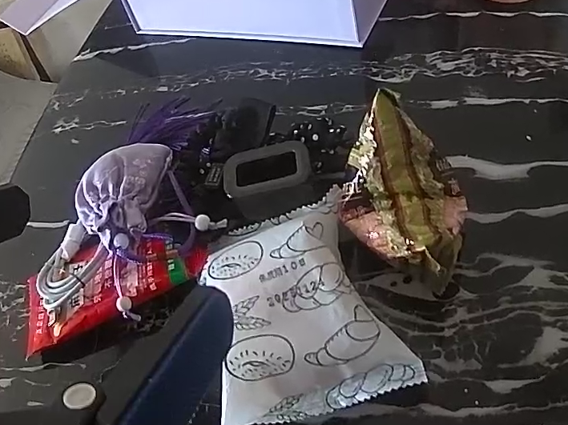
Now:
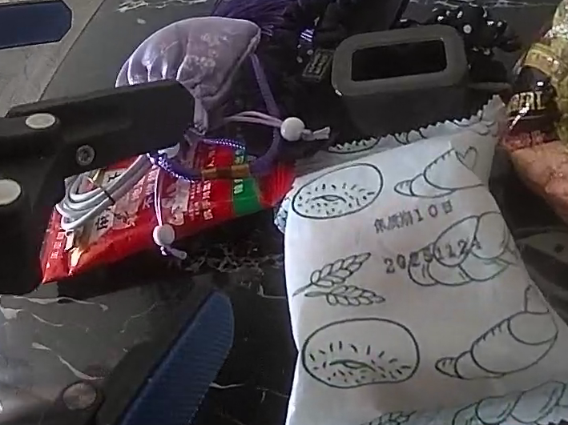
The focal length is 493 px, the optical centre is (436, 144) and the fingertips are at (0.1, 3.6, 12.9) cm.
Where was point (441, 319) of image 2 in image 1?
[305, 330]
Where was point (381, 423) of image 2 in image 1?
[282, 406]
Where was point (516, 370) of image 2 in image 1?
[355, 357]
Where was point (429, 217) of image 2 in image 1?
[291, 269]
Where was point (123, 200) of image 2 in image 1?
[89, 283]
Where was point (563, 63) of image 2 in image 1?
[368, 161]
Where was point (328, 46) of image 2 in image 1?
[220, 161]
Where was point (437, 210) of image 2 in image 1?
[296, 265]
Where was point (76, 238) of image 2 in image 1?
[56, 316]
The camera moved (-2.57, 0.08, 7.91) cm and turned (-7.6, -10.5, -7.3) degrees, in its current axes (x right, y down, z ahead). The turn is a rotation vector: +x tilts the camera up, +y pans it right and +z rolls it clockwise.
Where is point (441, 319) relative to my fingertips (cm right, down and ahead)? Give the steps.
Match in image 1: (305, 330)
Lens distortion: too large to triangulate
Depth ≈ 11.5 cm
Right of the camera ≈ 0.1 cm
Down from the camera ≈ 4.3 cm
From the fingertips = (right, down, depth) - fingertips = (0.1, 4.3, 11.5) - (0.1, 3.6, 12.9) = (0.0, 0.7, -1.4) cm
Between the fingers? yes
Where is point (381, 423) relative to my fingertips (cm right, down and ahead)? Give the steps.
Match in image 1: (282, 406)
Lens distortion: too large to triangulate
Depth ≈ 11.6 cm
Right of the camera ≈ -1.5 cm
Down from the camera ≈ 7.5 cm
From the fingertips = (right, down, depth) - fingertips = (-1.5, 7.5, 11.6) - (0.1, 3.6, 12.9) = (-1.6, 3.9, -1.3) cm
Between the fingers? no
